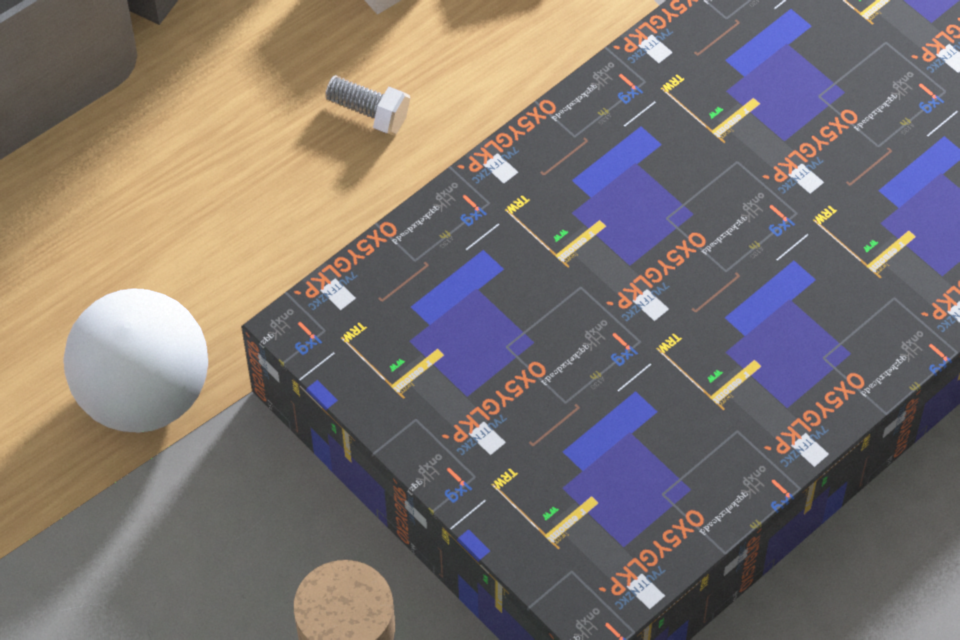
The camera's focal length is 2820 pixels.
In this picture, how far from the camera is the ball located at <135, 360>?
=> 109.6 cm
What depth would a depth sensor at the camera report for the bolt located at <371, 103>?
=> 120.5 cm
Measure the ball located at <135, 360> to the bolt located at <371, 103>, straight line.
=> 17.7 cm
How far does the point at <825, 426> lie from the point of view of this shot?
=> 107.8 cm
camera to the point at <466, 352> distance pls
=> 109.5 cm
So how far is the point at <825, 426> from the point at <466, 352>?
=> 14.1 cm
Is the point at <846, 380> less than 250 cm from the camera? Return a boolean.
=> true
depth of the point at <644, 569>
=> 104.8 cm
